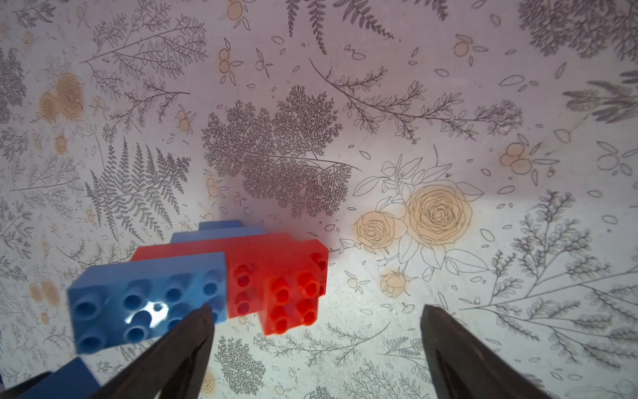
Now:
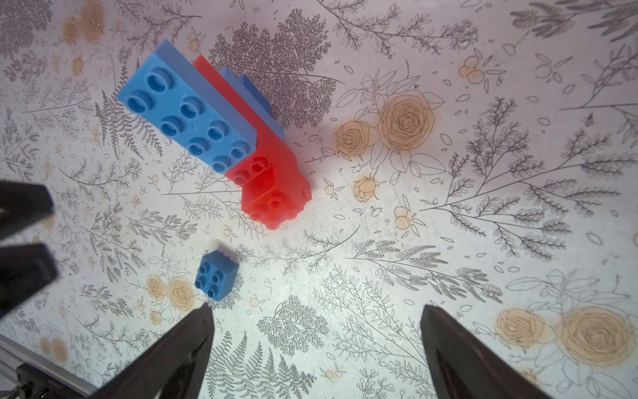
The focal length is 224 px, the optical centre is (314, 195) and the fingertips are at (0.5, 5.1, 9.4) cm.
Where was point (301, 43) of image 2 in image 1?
[307, 124]
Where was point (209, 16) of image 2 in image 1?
[197, 92]
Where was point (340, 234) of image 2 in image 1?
[369, 330]
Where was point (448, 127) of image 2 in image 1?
[489, 221]
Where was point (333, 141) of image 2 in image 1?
[352, 232]
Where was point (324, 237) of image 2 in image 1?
[351, 331]
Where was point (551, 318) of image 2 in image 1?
out of view
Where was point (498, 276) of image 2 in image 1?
[556, 382]
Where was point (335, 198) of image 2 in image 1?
[359, 291]
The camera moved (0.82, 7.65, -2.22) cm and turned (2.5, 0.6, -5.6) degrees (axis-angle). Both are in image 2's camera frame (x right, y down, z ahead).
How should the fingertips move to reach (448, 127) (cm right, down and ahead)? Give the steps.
In image 1: (489, 221)
Lens distortion: small
Corrected for the turn = (489, 221) rotated by (-2.5, -0.6, 5.6) degrees = (483, 248)
Parallax in y = 248 - 127 = 121 px
Pixels from centre = 248 - 195 = 53 px
Depth = (focal length * move down - pixels from centre * move ahead) / parallax = (224 * 7.65 - 53 * (-2.22)) / 121 = (1713.6 - (-117.66)) / 121 = 1831.26 / 121 = 15.1 cm
Right of the camera: about 9.0 cm
Down from the camera: about -4.3 cm
Offset = (right, down, depth) - fingertips = (9.0, -4.3, 15.1) - (0.5, 5.1, 9.4) = (8.5, -9.4, 5.7) cm
Between the fingers? no
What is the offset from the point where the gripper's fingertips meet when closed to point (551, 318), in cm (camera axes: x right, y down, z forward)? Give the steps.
In image 1: out of view, so can't triangulate
Depth: about 15.2 cm
Right of the camera: about 16.1 cm
Down from the camera: about 7.8 cm
Offset = (right, down, depth) - fingertips = (16.1, 7.8, 15.2) - (0.5, 5.1, 9.4) = (15.6, 2.7, 5.8) cm
Between the fingers? no
